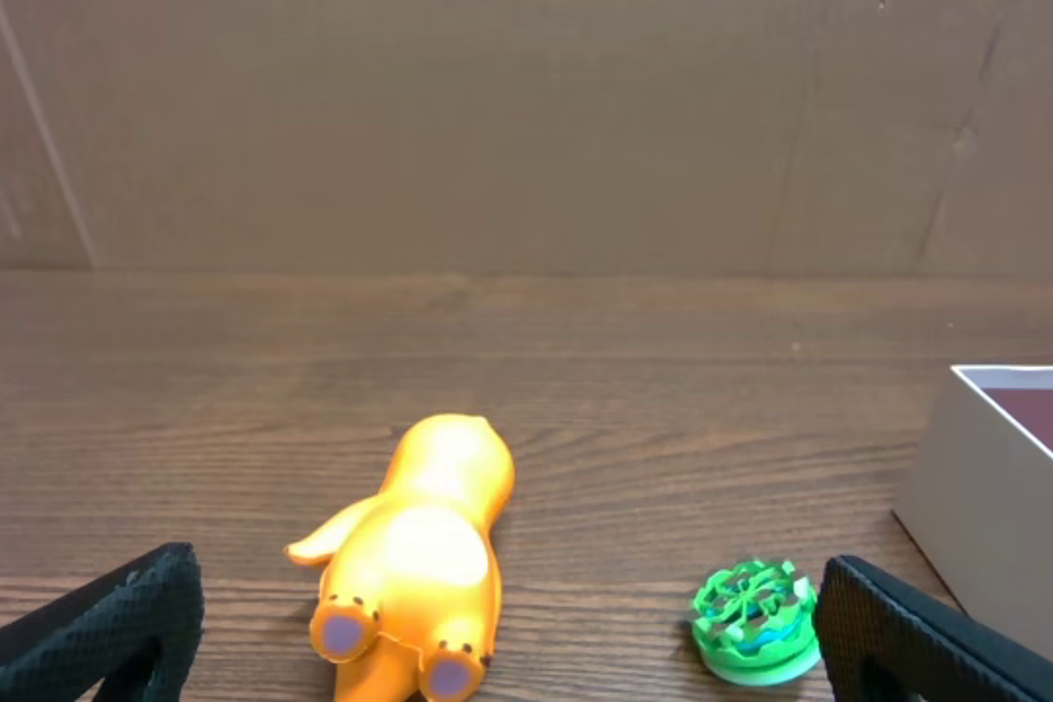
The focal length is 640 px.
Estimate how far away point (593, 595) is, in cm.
28.9
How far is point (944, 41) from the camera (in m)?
0.502
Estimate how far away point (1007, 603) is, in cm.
25.5
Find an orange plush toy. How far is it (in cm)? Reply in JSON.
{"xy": [404, 623], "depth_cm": 20.9}
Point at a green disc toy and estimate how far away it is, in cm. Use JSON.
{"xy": [755, 601], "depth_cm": 24.7}
